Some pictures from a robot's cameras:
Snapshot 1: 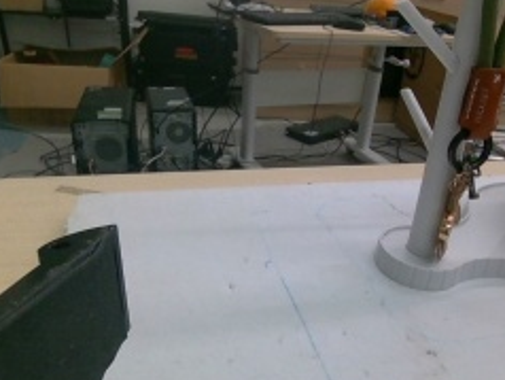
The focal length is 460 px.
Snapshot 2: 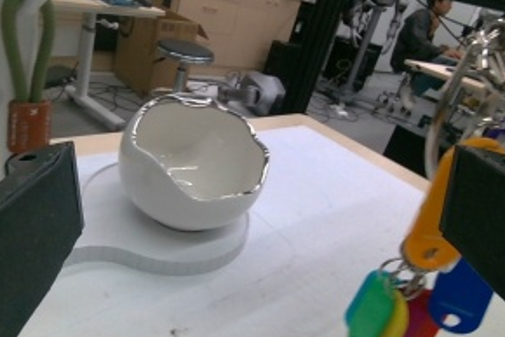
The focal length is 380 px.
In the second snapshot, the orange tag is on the left.
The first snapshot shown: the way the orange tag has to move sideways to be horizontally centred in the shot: left.
